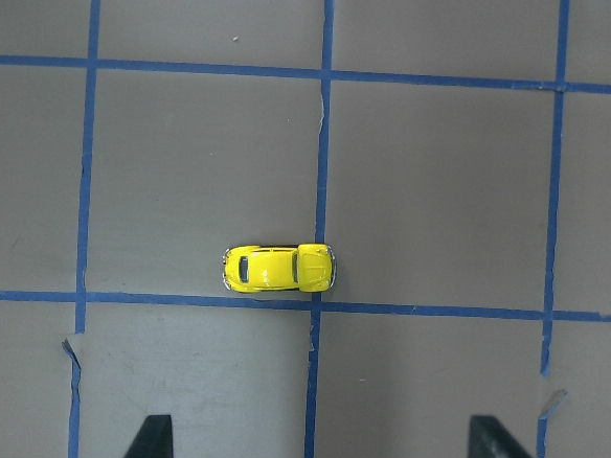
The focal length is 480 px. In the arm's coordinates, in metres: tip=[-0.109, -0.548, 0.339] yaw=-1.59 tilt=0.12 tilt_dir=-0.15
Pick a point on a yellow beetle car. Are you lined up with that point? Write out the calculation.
Yellow beetle car: at (304, 267)
Going straight down, the gripper lands at: (286, 312)
Gap right in the image ≈ 0.017 m
Gap up in the image ≈ 0.047 m
Image right, in the arm's axes = (cos(yaw), sin(yaw)) = (cos(-1.59), sin(-1.59)) = (-0.019, -1.000)
Image up, in the arm's axes = (-sin(yaw), cos(yaw)) = (1.000, -0.019)
Move = gap right * image right + gap up * image up = 0.017 * (-0.019, -1.000) + 0.047 * (1.000, -0.019) = (0.047, -0.018) m
New position = tip + move = (-0.109, -0.548) + (0.047, -0.018) = (-0.062, -0.566) m
Length of the move = sqrt(0.047^2 + (-0.018)^2) = 0.050 m
Lined up (within 0.02 m)? 0.050 >= 0.02, so no
